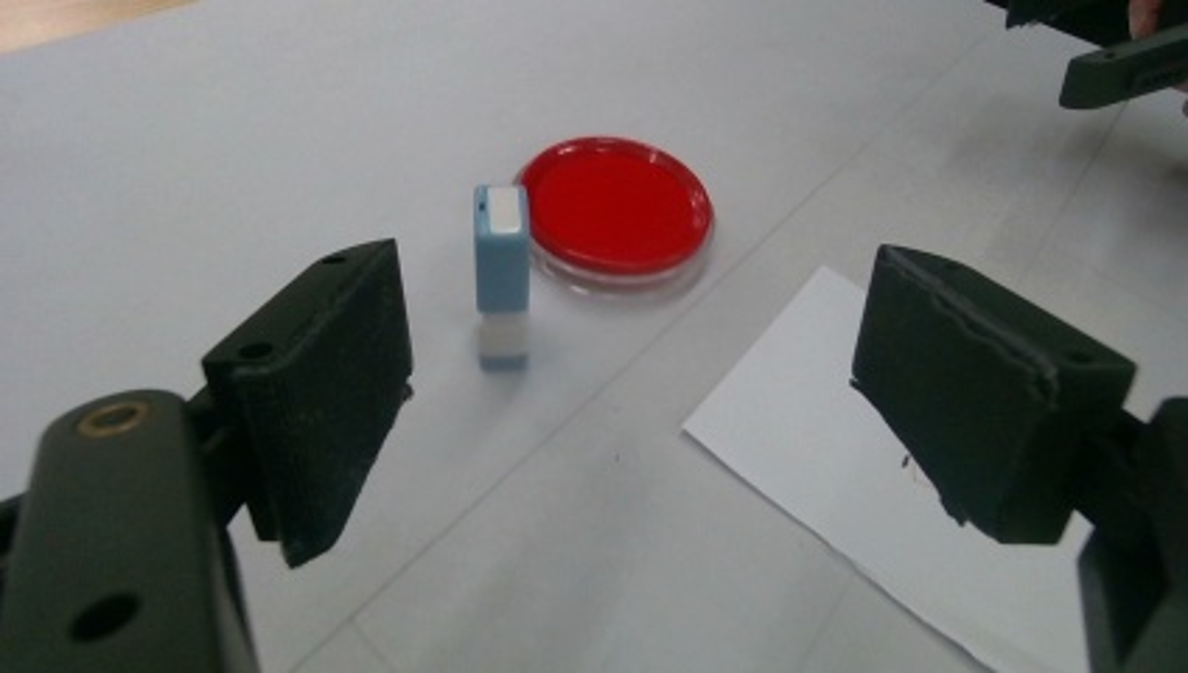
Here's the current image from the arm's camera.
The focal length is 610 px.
What's the z-distance of the small self-inking stamp at (500, 203) from the camera? (Unit: centimeters) No need to be exact. Number only.
Answer:
16
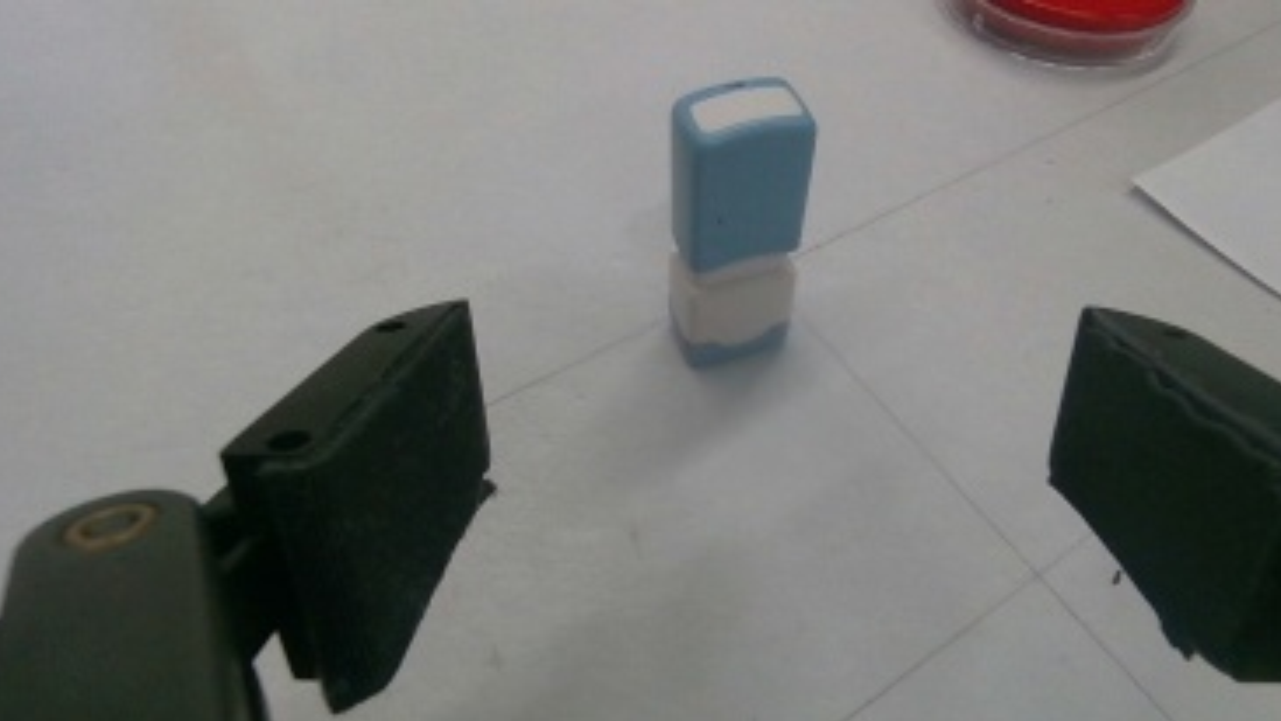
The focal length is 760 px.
What's the z-distance of the red ink dish at (1083, 33) from the camera? (Unit: centimeters) No need to be exact. Number only.
Answer:
23
